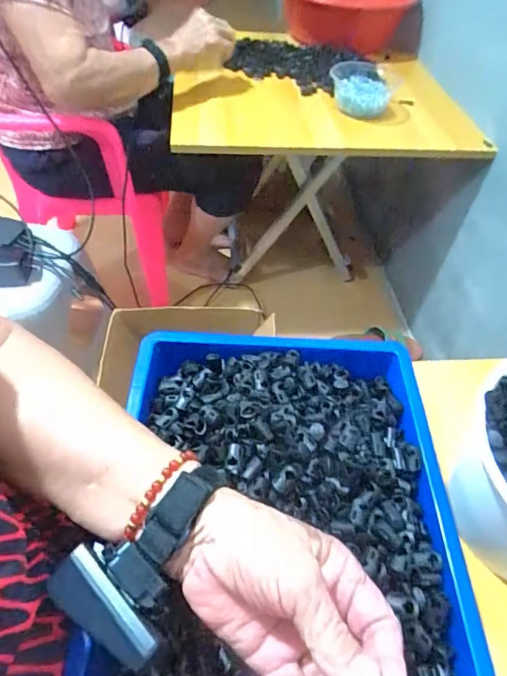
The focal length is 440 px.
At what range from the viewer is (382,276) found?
4.255 feet

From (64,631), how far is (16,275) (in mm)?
664

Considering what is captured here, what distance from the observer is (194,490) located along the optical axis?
253 millimetres

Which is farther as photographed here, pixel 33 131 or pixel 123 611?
pixel 33 131

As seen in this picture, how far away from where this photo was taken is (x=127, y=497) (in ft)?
0.861

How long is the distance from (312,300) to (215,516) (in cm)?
116.2

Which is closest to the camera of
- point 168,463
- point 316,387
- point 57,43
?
point 168,463

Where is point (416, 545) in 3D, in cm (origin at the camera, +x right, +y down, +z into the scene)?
(11.3, 14.4, 30.2)

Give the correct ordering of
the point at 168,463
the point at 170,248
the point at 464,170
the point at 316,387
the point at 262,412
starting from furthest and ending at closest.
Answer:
the point at 170,248 → the point at 464,170 → the point at 316,387 → the point at 262,412 → the point at 168,463

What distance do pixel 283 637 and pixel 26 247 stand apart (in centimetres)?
78.6

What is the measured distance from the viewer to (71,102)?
2.473 ft

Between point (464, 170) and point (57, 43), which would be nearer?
point (57, 43)

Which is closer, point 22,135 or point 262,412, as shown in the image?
point 262,412

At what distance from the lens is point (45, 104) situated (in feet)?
2.515

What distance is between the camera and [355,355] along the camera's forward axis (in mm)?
411

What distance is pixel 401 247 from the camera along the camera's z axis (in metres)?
1.218

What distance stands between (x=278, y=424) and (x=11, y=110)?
816 millimetres

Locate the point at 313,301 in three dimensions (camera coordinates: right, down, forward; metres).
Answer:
(0.188, -0.116, 1.373)

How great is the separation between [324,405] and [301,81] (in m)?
0.884

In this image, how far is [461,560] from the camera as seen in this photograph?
0.357 m

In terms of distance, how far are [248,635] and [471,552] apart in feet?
0.684

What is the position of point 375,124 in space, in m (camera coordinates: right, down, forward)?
(0.240, -0.421, 0.860)

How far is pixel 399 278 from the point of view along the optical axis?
1292 millimetres
